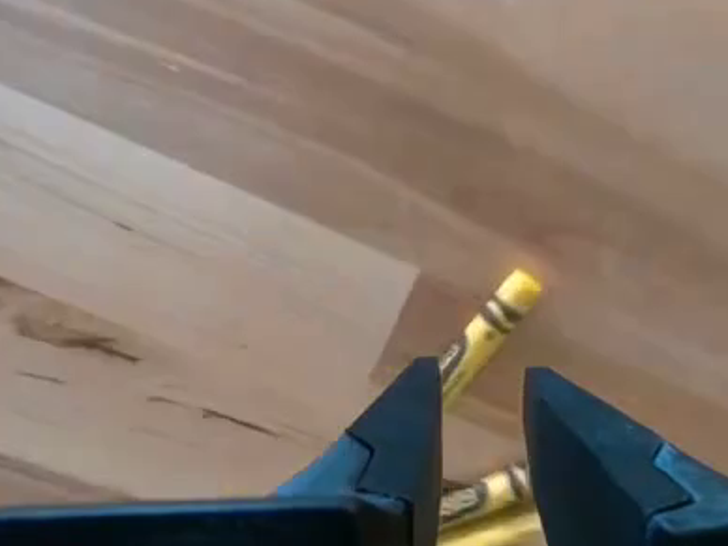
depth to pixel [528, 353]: 15 centimetres.
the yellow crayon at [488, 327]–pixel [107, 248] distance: 9 centimetres.
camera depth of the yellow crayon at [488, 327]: 15 centimetres.
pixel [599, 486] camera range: 7 centimetres.
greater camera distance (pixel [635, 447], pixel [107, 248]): Pixel [107, 248].
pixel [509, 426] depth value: 15 centimetres.
